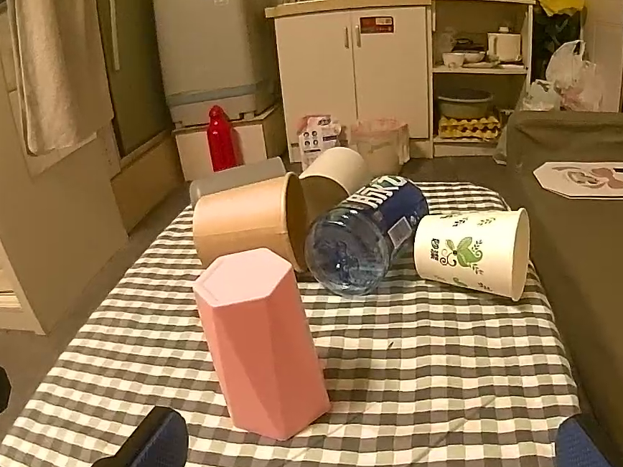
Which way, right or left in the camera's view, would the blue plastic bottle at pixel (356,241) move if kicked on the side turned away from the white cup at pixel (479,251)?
right
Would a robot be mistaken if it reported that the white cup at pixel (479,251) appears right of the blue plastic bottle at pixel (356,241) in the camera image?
no
